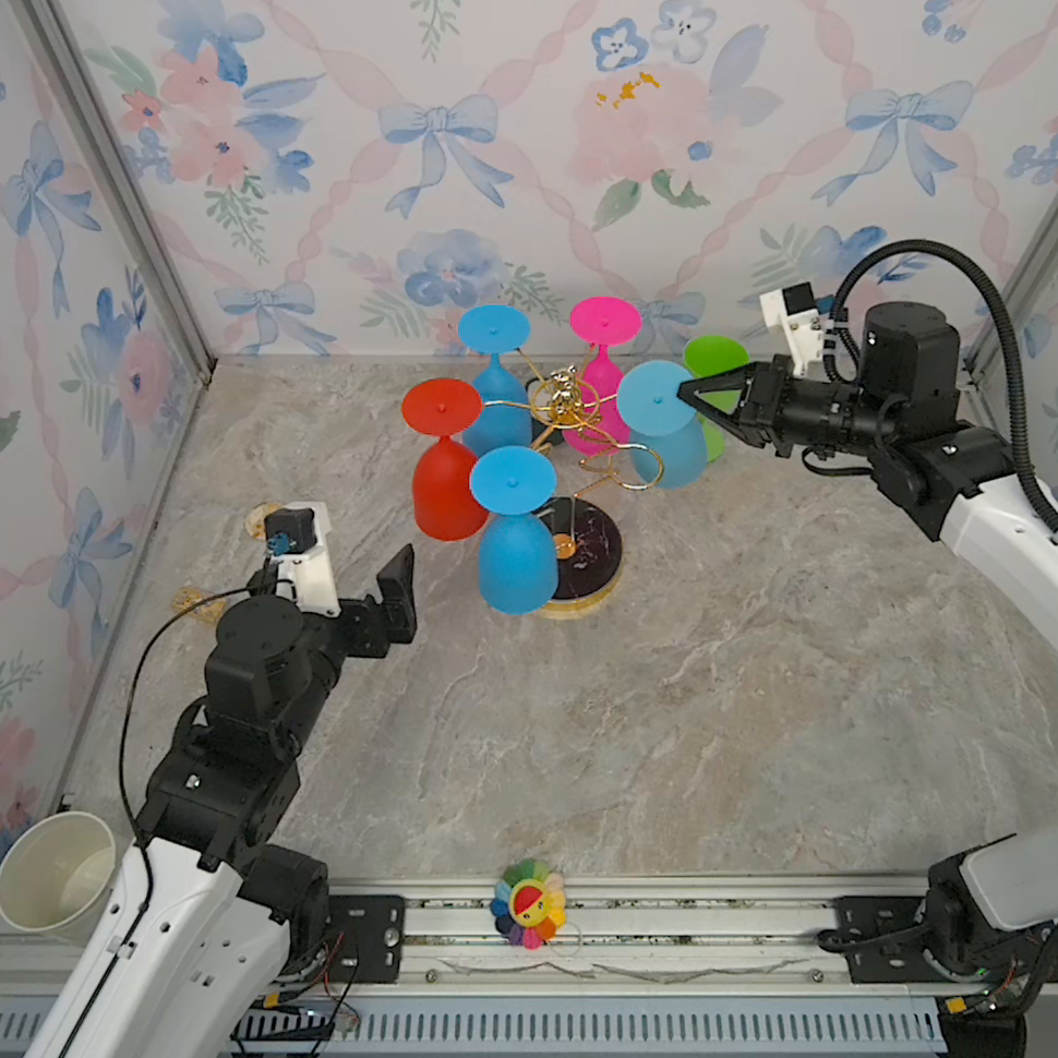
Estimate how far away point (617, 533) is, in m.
1.02
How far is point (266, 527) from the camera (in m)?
0.62
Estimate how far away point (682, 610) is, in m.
0.98
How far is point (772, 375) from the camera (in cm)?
67.0
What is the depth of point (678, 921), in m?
0.78
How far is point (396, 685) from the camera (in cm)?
91.9
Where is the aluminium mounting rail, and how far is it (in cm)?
(635, 974), 74.0 cm
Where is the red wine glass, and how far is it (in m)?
(442, 408), 0.773 m
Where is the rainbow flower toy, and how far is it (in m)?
(529, 905), 0.770 m
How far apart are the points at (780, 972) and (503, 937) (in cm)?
25.7
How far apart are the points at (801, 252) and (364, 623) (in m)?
0.80
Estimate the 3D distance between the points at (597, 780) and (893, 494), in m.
0.45
